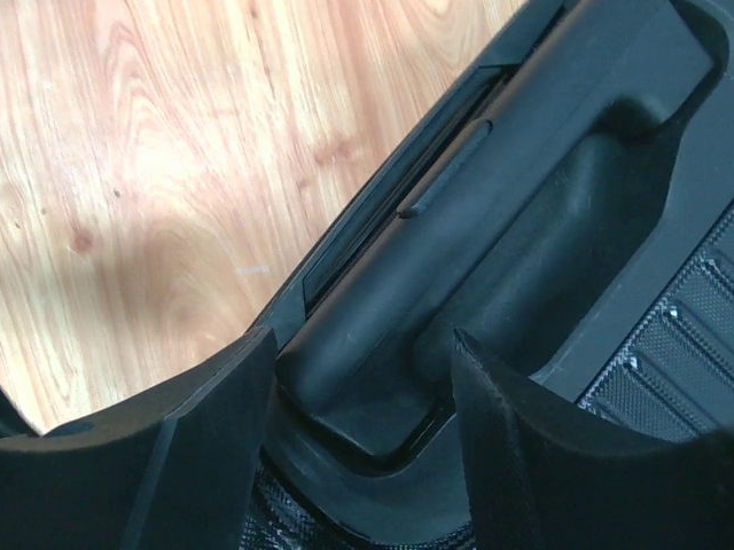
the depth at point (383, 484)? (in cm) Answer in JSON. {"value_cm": 13.9}
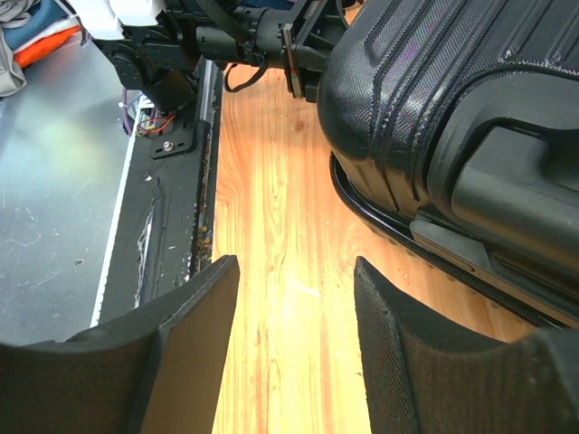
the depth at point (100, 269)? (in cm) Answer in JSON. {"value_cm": 50.1}
